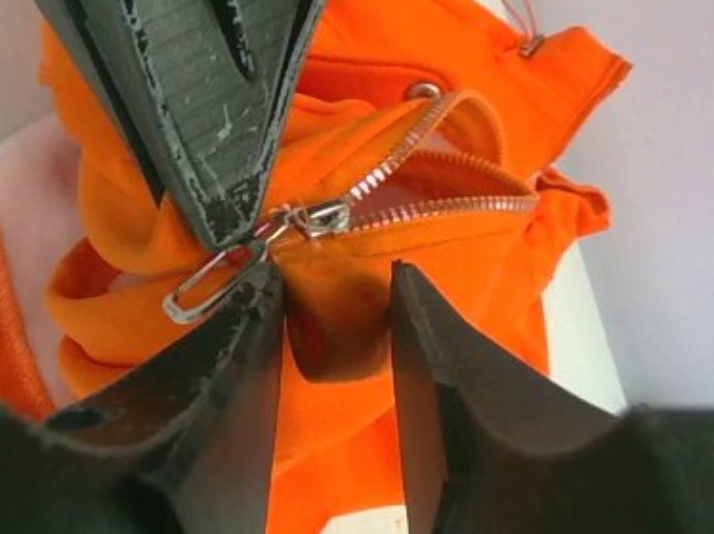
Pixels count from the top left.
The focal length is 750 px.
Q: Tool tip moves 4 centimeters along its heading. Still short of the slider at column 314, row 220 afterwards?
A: No.
